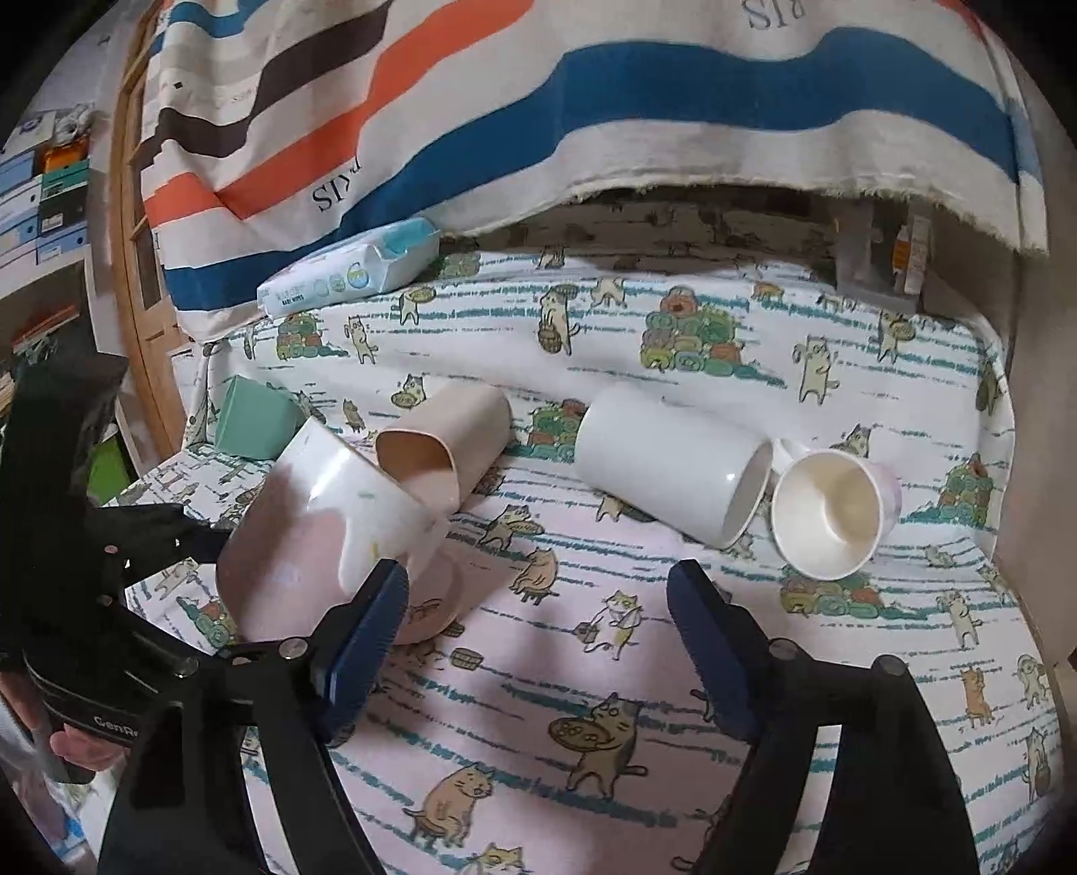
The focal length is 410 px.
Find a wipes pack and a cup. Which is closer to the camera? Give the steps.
Wipes pack: at (383, 259), depth ≈ 33.0 cm
Cup: at (690, 469), depth ≈ 22.5 cm
Compare the depths: 22.5 < 33.0
Closer: cup
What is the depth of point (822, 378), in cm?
25.2
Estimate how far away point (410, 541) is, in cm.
16.7
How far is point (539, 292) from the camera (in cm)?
29.7
